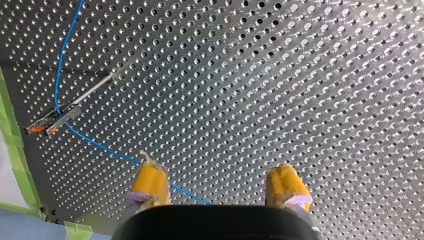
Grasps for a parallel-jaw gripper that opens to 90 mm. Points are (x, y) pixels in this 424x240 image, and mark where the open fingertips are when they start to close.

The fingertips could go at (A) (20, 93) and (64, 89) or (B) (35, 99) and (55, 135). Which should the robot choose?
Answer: B

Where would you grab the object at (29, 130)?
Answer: [[48, 106], [59, 131]]

